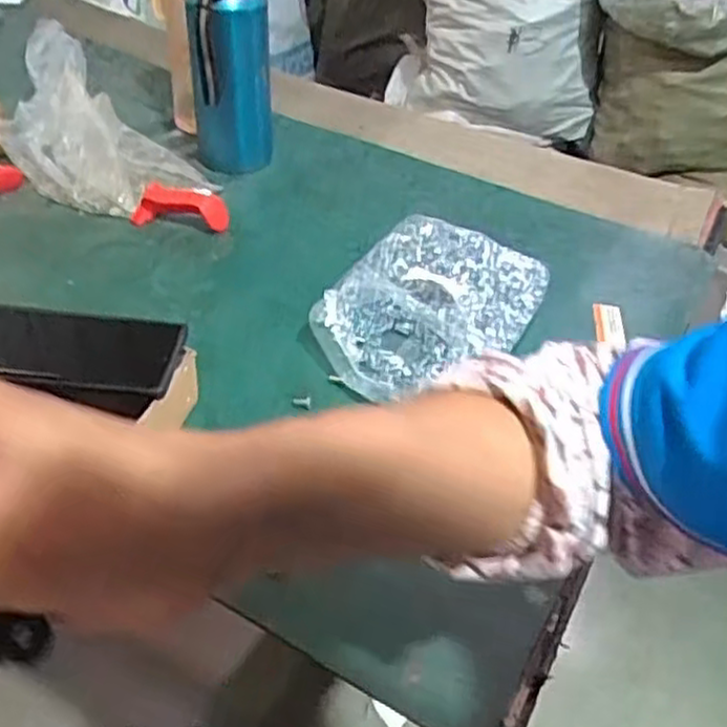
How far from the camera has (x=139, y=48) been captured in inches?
38.62

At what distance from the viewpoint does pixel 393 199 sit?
0.869 m

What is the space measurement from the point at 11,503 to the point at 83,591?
0.030 metres

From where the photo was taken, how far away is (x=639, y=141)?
1.762 meters

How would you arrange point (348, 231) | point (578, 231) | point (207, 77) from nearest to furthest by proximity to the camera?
1. point (207, 77)
2. point (348, 231)
3. point (578, 231)

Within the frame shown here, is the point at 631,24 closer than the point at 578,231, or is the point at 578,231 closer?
the point at 578,231

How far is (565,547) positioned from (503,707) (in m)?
0.200

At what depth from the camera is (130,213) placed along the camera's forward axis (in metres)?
0.734

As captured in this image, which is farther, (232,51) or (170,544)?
(232,51)

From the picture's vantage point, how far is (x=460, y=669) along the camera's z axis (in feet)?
1.544

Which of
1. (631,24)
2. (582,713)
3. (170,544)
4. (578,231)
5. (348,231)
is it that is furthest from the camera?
(631,24)

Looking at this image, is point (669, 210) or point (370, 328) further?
point (669, 210)

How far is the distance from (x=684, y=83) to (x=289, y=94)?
37.42 inches

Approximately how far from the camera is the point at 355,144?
0.924 meters

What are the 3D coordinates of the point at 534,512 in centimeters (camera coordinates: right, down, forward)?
(6.7, 5.8, 31.2)

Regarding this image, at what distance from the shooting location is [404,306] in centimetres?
69.3

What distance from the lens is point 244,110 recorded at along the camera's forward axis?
77.3 cm

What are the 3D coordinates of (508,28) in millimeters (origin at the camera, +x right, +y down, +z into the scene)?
(284, -656, 1547)

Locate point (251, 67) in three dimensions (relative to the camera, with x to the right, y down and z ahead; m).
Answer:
(-0.107, -0.281, 0.757)

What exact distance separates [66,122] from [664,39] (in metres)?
1.314

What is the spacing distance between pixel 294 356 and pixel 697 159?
143.7 cm

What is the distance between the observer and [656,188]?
0.967 meters

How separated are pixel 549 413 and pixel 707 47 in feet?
4.688
